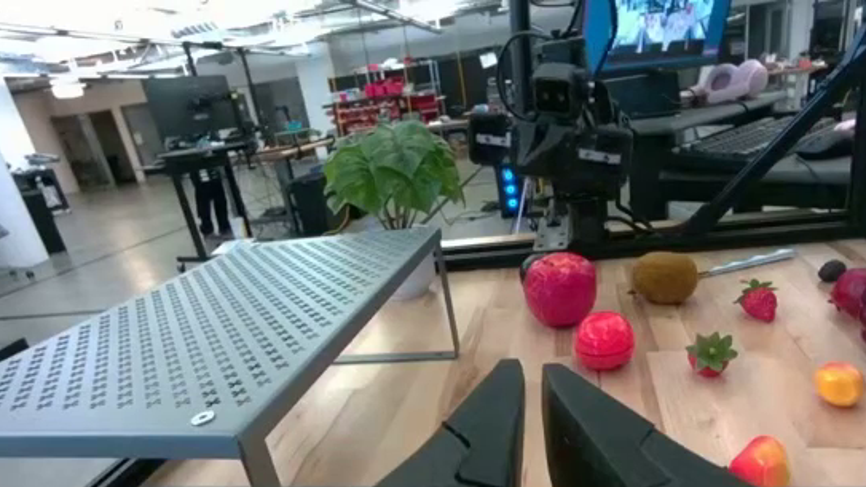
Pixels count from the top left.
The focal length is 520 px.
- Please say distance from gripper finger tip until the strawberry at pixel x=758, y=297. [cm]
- roughly 36.8cm
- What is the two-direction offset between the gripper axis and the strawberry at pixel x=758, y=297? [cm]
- The sideways and vertical offset from the gripper's axis to the strawberry at pixel x=758, y=297 is 20.8cm right and 8.9cm down.
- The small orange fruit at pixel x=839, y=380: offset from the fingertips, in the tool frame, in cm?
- The TCP reaches the small orange fruit at pixel x=839, y=380 after a tool-frame translation of 20.5cm right, 10.1cm down and 17.8cm forward.
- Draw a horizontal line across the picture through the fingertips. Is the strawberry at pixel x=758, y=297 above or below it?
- In the picture, the strawberry at pixel x=758, y=297 is above the fingertips.
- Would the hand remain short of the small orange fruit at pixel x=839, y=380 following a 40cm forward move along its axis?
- Nope.
